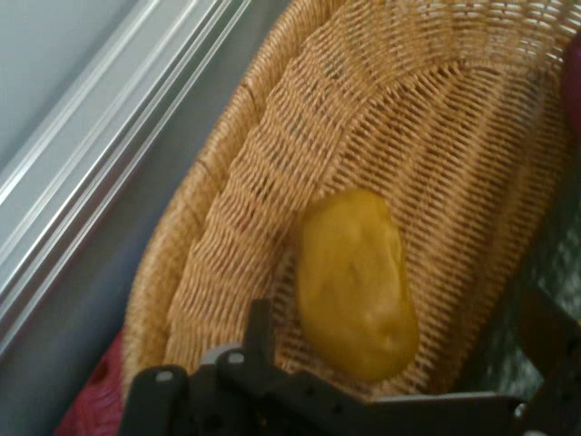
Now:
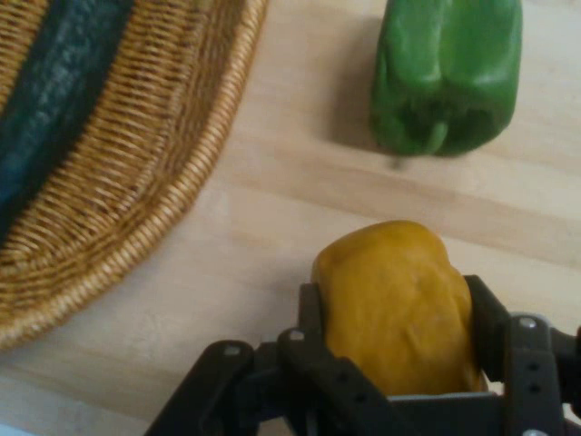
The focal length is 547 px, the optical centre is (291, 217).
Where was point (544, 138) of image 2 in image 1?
out of view
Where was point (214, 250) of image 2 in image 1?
out of view
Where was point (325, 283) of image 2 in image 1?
moved
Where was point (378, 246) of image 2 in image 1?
moved
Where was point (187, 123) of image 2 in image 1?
out of view
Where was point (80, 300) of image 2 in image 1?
out of view
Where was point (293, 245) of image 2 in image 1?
out of view
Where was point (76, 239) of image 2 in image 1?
out of view
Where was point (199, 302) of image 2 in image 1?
out of view
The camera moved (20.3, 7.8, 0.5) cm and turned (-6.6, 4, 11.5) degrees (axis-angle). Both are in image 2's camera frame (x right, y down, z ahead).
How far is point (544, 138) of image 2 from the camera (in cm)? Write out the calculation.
Same point in image 1: out of view, so can't triangulate
Depth by eye ≈ 27.7 cm
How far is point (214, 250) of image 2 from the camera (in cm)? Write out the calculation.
Same point in image 1: out of view, so can't triangulate
Depth by eye ≈ 26.8 cm
